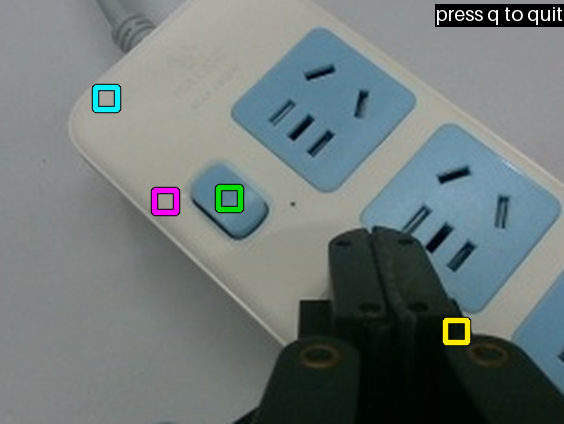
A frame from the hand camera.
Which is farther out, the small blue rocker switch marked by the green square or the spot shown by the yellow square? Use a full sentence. Depth comparison of the small blue rocker switch marked by the green square and the spot shown by the yellow square: the farther is the small blue rocker switch marked by the green square.
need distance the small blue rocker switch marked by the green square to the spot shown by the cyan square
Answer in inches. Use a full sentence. Taking depth into account, the small blue rocker switch marked by the green square and the spot shown by the cyan square are 1.7 inches apart.
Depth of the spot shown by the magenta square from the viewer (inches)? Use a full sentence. The spot shown by the magenta square appears at a camera distance of 4.9 inches.
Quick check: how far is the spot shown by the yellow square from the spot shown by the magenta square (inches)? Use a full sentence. The direct distance between the spot shown by the yellow square and the spot shown by the magenta square works out to 3.0 inches.
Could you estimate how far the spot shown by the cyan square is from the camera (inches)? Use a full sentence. The estimated depth of the spot shown by the cyan square from the camera is 5.4 inches.
